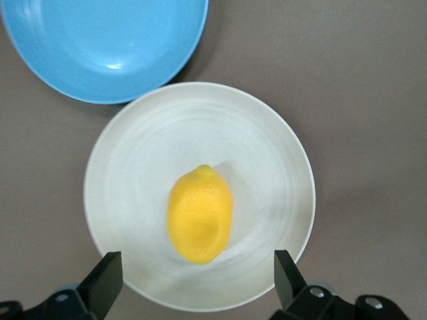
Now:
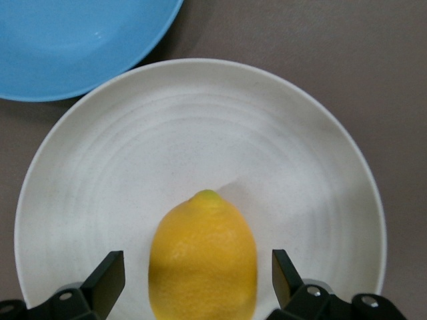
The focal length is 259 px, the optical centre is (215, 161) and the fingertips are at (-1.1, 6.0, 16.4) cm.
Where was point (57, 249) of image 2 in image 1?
[108, 199]
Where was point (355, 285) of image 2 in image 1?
[297, 233]
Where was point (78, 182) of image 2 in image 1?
[122, 156]
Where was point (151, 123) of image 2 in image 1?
[172, 120]
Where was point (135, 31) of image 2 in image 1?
[164, 58]
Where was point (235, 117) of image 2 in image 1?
[228, 119]
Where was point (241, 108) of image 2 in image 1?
[231, 113]
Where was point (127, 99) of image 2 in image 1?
[157, 104]
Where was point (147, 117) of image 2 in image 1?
[169, 116]
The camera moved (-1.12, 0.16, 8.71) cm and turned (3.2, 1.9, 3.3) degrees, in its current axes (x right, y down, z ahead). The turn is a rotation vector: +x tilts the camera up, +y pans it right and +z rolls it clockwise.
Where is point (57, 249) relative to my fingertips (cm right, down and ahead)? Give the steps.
Match in image 1: (108, 199)
Lens distortion: small
Without the rotation = (108, 199) rotated by (-3.2, -1.9, -3.3) degrees = (99, 221)
Shift in x = 99 - 57 = 42 px
Pixels from centre = 99 - 215 = -116 px
Depth = (focal length * move right - pixels from centre * move ahead) / shift = (259 * (-1.12) - (-116) * 8.71) / 42 = (-290.08 - (-1010.36)) / 42 = 720.28 / 42 = 17.1 cm
Right of the camera = (x - centre x) * depth / focal length = (57 - 215) * 17.1 / 259 = -10.4 cm
Down from the camera = (y - centre y) * depth / focal length = (249 - 161) * 17.1 / 259 = 5.8 cm
From the fingertips = (right, down, depth) - fingertips = (-10.4, 5.8, 17.1) - (-1.1, 6.0, 16.4) = (-9.3, -0.2, 0.7) cm
Would closing now pinch that exact spot? no
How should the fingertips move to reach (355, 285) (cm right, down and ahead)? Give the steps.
Match in image 1: (297, 233)
Lens distortion: small
Without the rotation = (297, 233) rotated by (-3.2, -1.9, -3.3) degrees = (293, 243)
Shift in x = 293 - 355 = -62 px
Pixels from centre = 293 - 215 = 78 px
Depth = (focal length * move right - pixels from centre * move ahead) / shift = (259 * (-1.12) - 78 * 8.71) / (-62) = (-290.08 - 679.38) / (-62) = -969.46 / (-62) = 15.6 cm
Right of the camera = (x - centre x) * depth / focal length = (355 - 215) * 15.6 / 259 = 8.4 cm
Down from the camera = (y - centre y) * depth / focal length = (285 - 161) * 15.6 / 259 = 7.5 cm
From the fingertips = (right, down, depth) - fingertips = (8.4, 7.5, 15.6) - (-1.1, 6.0, 16.4) = (9.5, 1.5, -0.8) cm
Would closing now pinch that exact spot? no
